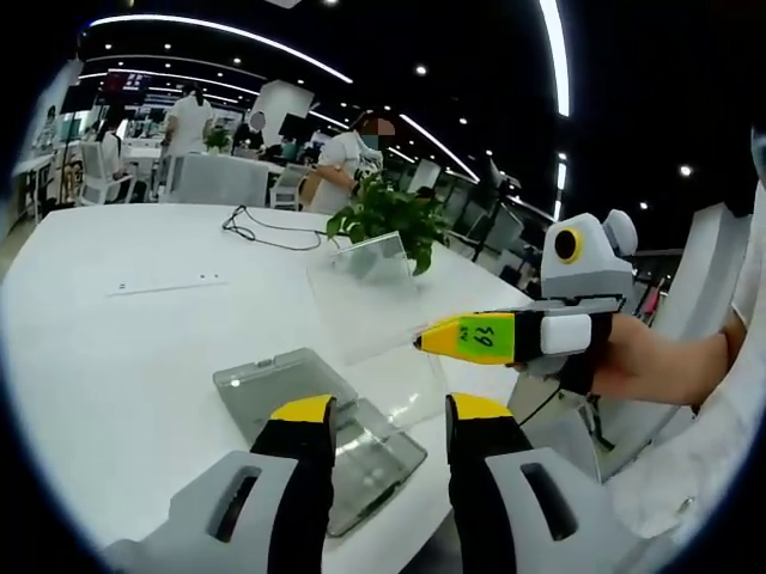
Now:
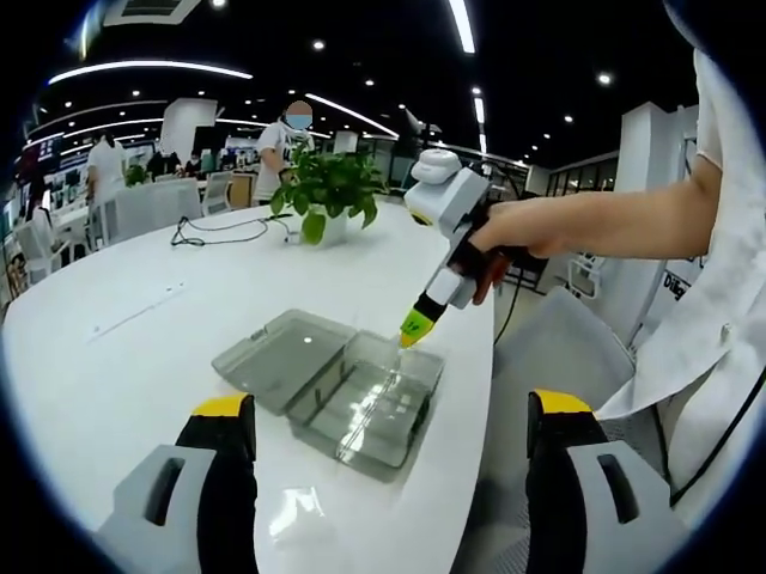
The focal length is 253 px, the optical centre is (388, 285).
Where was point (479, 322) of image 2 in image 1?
hidden
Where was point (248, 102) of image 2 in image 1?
[343, 104]
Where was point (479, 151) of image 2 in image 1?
[552, 216]
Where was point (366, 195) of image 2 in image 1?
[424, 246]
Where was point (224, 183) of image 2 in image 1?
[299, 176]
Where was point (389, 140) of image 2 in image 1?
[469, 182]
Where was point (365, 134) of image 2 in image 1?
[448, 170]
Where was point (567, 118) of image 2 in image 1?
[643, 205]
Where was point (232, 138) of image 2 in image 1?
[321, 133]
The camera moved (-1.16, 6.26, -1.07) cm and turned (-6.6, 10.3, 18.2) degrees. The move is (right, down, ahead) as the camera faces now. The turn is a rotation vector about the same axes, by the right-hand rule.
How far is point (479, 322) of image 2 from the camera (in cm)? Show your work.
Match in image 1: hidden, so can't triangulate
Estimated depth ≈ 48.2 cm
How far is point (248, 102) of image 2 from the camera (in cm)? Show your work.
Match in image 1: (343, 104)
Lens distortion: too large to triangulate
Estimated depth ≈ 372.7 cm
